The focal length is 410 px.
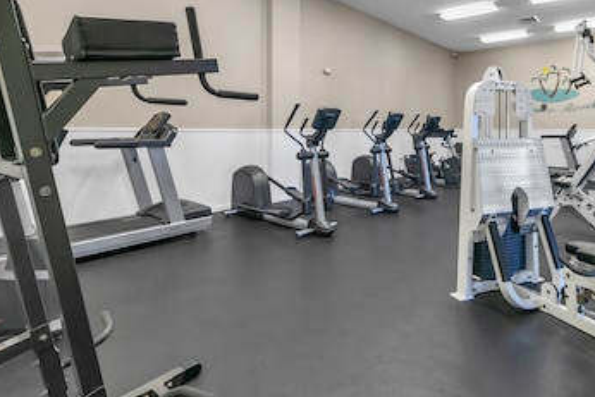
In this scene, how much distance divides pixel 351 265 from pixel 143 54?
2.66m

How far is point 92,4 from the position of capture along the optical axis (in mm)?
4508

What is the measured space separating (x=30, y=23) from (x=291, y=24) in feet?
10.8

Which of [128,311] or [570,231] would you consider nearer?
[128,311]

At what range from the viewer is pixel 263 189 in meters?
5.29

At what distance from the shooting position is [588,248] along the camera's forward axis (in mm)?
1921

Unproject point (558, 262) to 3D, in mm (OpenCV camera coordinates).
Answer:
(1562, 381, 2235)

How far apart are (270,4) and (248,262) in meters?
4.11

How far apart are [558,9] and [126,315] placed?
26.5 feet

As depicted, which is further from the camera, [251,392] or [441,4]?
[441,4]

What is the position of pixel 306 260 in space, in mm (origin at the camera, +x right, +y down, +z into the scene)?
(130, 536, 3646)

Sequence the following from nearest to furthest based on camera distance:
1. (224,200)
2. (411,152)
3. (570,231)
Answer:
(570,231) → (224,200) → (411,152)

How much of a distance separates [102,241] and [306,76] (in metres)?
4.21

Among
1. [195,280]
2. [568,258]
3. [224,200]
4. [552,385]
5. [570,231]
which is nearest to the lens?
[552,385]

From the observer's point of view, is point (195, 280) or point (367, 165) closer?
point (195, 280)

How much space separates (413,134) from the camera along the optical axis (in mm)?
6958

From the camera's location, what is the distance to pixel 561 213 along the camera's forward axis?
5.05 meters

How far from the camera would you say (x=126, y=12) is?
15.6 ft

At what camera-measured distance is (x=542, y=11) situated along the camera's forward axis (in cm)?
681

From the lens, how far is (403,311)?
2.52 metres

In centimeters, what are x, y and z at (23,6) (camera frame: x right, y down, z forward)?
(-236, -172, 410)

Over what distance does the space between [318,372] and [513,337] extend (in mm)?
1071

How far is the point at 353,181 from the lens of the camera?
7.06 meters
